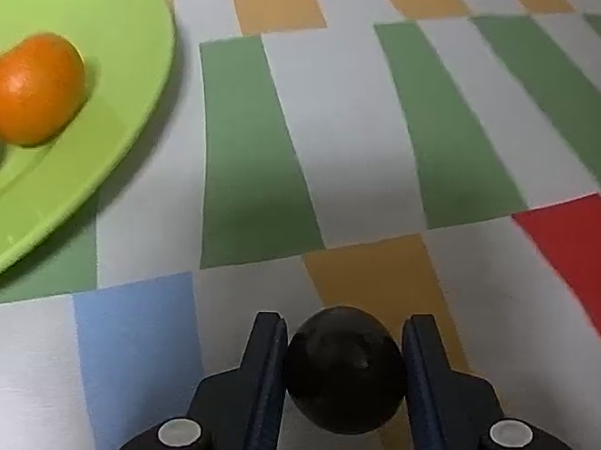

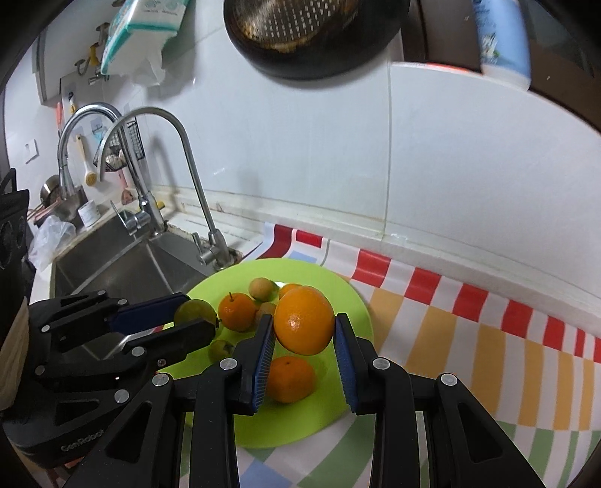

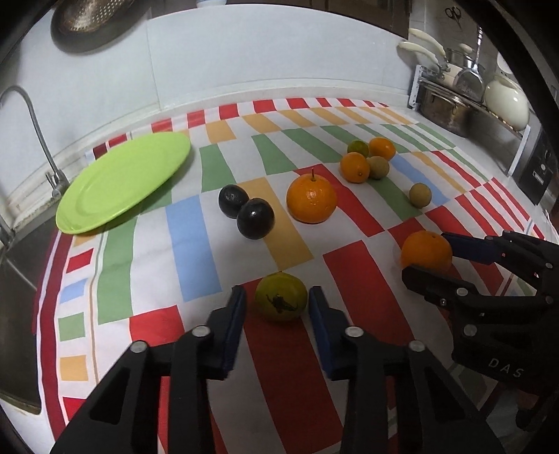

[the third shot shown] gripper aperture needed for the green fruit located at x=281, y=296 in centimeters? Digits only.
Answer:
2.9
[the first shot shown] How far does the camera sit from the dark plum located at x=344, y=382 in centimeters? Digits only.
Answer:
10.6
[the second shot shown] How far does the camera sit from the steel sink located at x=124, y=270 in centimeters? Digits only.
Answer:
38.8
